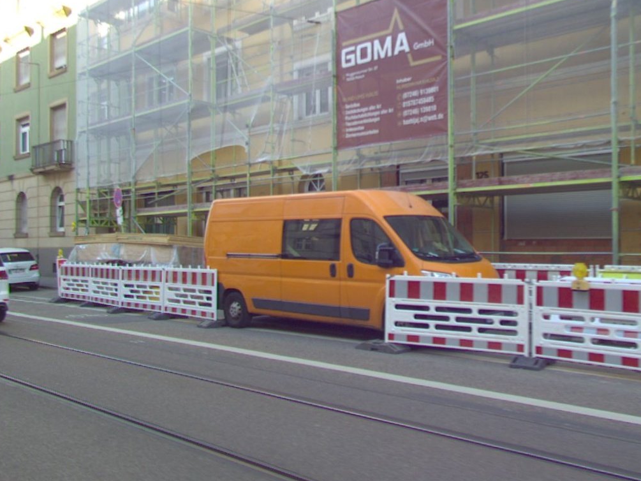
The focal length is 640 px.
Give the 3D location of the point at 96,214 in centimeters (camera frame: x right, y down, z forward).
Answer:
(-858, -97, 2519)

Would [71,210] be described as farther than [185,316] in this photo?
Yes

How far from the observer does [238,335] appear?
11.3m

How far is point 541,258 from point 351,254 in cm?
469

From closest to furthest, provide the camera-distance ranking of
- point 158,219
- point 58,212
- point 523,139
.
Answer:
point 523,139 → point 158,219 → point 58,212

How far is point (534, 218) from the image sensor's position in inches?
500

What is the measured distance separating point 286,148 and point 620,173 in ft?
33.6

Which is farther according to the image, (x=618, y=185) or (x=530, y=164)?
(x=530, y=164)

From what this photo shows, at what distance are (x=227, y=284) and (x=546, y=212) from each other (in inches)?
254

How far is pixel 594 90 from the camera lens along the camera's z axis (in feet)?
38.3

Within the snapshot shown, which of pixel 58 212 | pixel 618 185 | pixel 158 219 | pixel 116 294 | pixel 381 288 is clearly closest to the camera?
pixel 381 288

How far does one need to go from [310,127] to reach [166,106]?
15.0 ft

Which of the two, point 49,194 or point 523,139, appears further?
point 49,194

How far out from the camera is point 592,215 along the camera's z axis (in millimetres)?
11849

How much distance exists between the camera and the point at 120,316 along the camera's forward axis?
1530 centimetres

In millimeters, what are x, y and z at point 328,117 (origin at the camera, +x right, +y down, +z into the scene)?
(231, -3153, 16774)

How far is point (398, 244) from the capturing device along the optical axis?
9.34 metres

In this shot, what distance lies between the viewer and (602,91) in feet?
37.9

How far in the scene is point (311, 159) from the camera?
17.2 m

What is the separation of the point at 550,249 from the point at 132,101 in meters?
13.7

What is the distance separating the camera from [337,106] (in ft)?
45.7

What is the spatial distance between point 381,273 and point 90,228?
53.2 feet

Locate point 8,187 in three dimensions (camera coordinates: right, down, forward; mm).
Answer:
(-15142, -2530, 32137)
